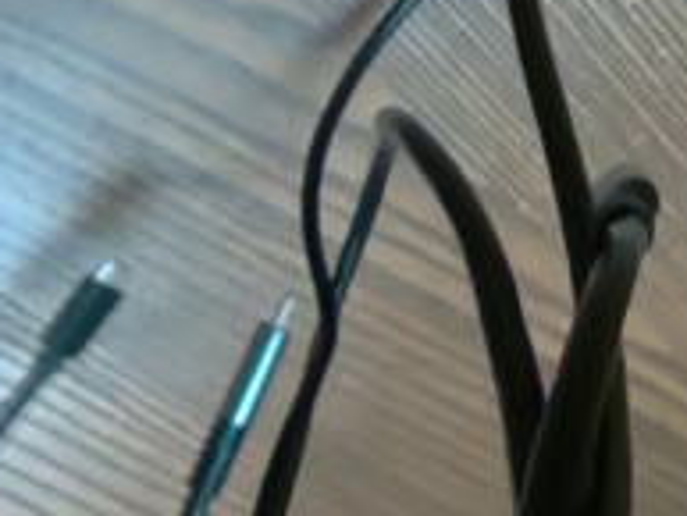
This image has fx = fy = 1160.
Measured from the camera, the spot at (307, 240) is 366 mm away.
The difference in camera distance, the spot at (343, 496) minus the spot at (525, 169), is 57 mm.
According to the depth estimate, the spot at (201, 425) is 398 mm from the camera.
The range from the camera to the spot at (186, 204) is 358 mm.
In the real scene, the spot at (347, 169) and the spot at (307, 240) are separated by 26 mm, point to point.
